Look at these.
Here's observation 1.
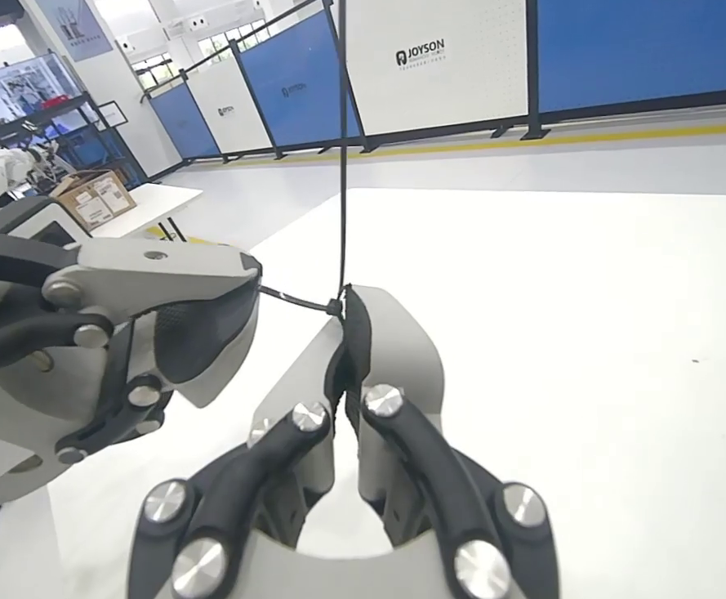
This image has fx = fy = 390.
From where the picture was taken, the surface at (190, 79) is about 4.06 meters away.
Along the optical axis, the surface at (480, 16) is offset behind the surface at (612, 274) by 1.79 meters.
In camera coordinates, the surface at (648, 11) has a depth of 1.70 meters.
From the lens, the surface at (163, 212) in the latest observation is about 1.35 meters away.
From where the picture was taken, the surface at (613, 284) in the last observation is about 0.31 meters away.
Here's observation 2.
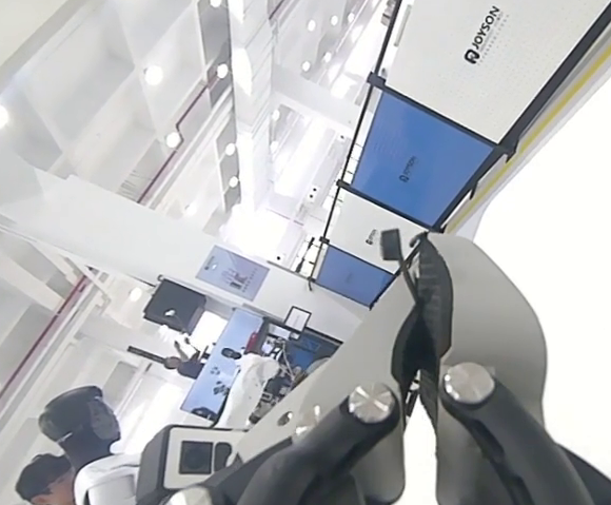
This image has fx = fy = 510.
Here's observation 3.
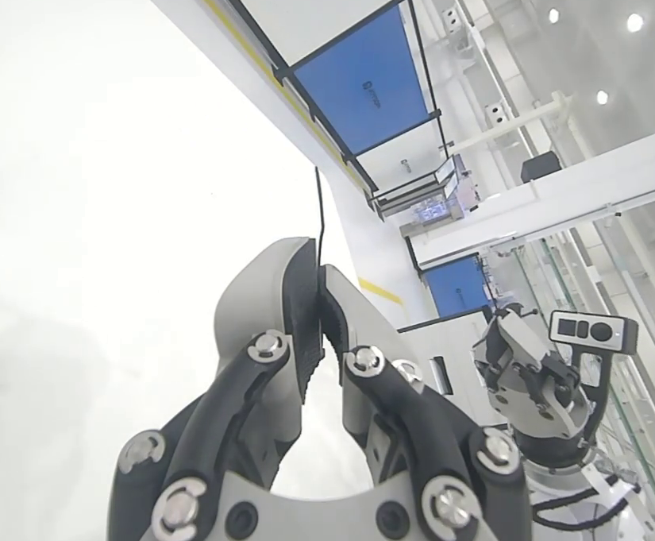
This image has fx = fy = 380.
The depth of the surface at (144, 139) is 0.30 meters.
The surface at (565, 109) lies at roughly 4.69 meters from the camera.
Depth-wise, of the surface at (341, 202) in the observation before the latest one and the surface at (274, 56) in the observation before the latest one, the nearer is the surface at (341, 202) in the observation before the latest one.
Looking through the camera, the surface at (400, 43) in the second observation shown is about 2.78 meters away.
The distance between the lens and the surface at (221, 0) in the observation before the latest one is 7.74 meters.
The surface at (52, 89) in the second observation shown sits 6.41 meters from the camera.
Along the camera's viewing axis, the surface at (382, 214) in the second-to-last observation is 4.33 meters out.
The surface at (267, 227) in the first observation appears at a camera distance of 2.48 meters.
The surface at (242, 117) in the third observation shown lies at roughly 0.49 meters from the camera.
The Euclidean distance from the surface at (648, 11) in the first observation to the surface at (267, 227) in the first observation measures 2.16 meters.
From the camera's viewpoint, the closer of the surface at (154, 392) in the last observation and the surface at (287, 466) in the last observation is the surface at (154, 392) in the last observation.
